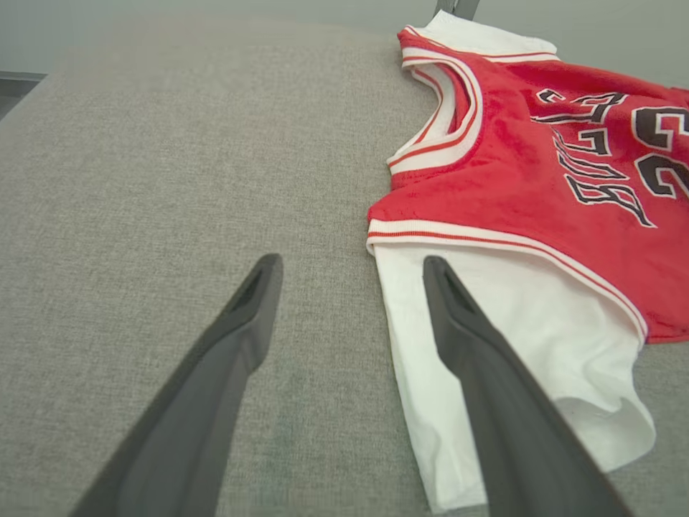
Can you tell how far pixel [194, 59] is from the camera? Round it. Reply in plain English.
About 31 cm.
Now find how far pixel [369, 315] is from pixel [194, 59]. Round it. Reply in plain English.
I'd say 29 cm.
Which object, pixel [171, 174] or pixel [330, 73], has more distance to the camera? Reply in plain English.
It's pixel [330, 73].
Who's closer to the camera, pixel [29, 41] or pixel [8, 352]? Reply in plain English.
Pixel [8, 352], it seems.
